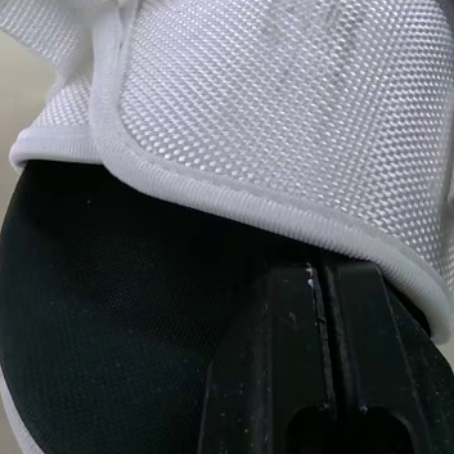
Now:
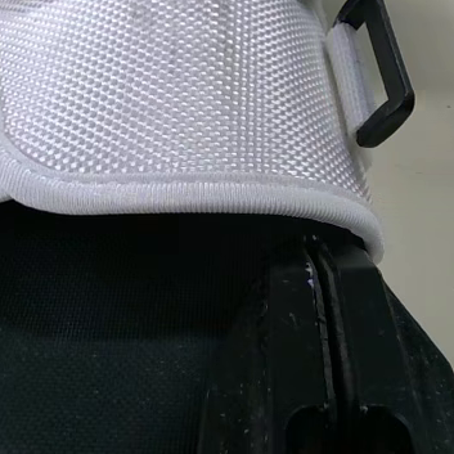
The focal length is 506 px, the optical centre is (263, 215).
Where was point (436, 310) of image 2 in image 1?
out of view
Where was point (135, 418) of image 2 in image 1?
moved
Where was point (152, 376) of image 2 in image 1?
moved
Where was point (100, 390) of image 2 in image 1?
moved
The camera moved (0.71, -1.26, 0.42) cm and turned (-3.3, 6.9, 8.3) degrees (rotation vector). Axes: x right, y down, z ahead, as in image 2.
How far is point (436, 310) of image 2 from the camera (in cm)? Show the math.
Match in image 1: out of view, so can't triangulate
Estimated depth ≈ 12.4 cm
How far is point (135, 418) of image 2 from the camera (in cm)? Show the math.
Match in image 1: it moved, so can't triangulate
Estimated depth ≈ 8.4 cm
